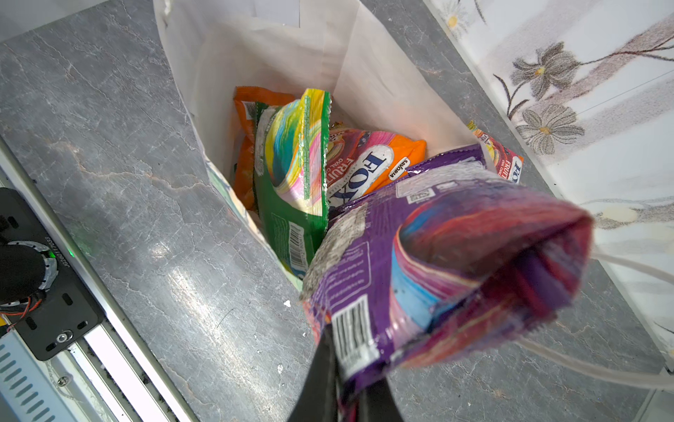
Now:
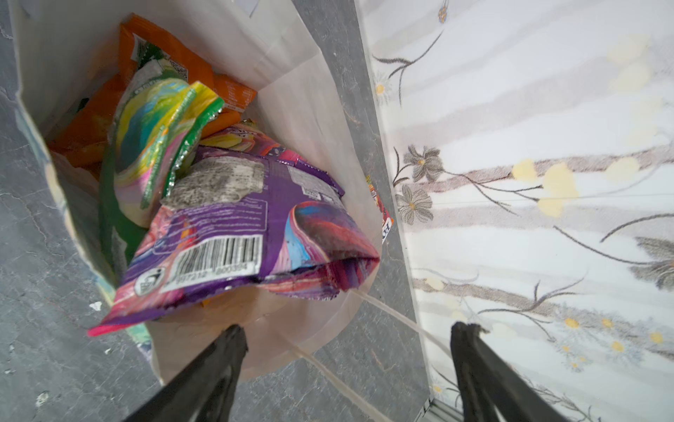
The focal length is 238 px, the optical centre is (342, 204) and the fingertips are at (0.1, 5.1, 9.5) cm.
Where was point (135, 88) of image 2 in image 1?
[264, 129]
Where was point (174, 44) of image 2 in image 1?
[265, 93]
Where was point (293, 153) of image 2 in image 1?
[378, 133]
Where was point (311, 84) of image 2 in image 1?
[365, 46]
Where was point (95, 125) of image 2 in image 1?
[245, 177]
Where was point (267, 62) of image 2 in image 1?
[327, 59]
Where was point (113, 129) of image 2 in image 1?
[262, 164]
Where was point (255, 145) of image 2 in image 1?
[345, 144]
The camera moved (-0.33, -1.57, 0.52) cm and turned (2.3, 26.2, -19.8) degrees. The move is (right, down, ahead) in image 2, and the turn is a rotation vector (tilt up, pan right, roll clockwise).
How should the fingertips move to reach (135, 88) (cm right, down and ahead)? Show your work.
Match in image 1: (264, 129)
Lens distortion: small, but non-square pixels can throw off triangulation
Depth by eye ~ 14.6 cm
Right of the camera ~ -12.8 cm
Down from the camera ~ -6.6 cm
Offset = (right, down, depth) - fingertips = (-12.8, -6.6, 14.6) - (0.1, 5.1, 9.5) = (-12.9, -11.7, 5.1) cm
Would closing now pinch that exact spot? no
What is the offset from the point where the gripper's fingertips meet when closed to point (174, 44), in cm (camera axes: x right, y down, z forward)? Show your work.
Match in image 1: (265, 93)
Lens distortion: small, but non-square pixels can throw off triangulation
Depth by eye ~ 19.7 cm
Right of the camera ~ -14.0 cm
Down from the camera ~ -12.4 cm
Offset = (right, down, depth) - fingertips = (-14.0, -12.4, 19.7) - (0.1, 5.1, 9.5) = (-14.1, -17.5, 10.2) cm
Would closing now pinch that exact spot? no
